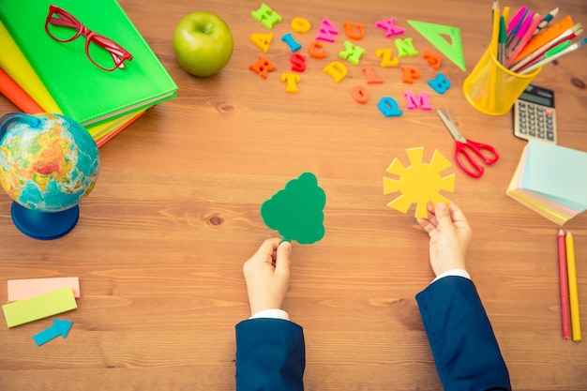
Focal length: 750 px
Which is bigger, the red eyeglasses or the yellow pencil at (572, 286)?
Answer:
yellow pencil
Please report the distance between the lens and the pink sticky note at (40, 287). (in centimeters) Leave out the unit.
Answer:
93.7
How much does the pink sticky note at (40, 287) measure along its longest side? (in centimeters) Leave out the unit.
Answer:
8.8
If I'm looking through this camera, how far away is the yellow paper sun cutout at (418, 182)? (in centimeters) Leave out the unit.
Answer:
109.9
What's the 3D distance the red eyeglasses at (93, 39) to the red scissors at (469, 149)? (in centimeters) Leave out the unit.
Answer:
57.6
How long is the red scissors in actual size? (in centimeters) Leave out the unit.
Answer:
11.9
